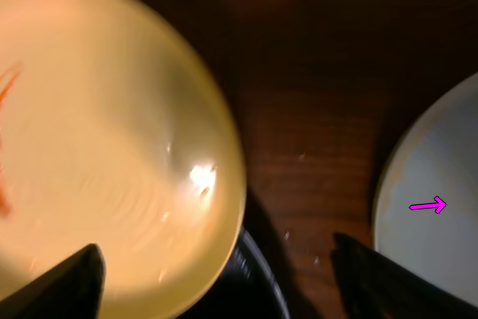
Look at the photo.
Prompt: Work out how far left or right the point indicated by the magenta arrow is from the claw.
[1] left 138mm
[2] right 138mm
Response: [2] right 138mm

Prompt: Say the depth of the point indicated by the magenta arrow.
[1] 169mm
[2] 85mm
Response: [1] 169mm

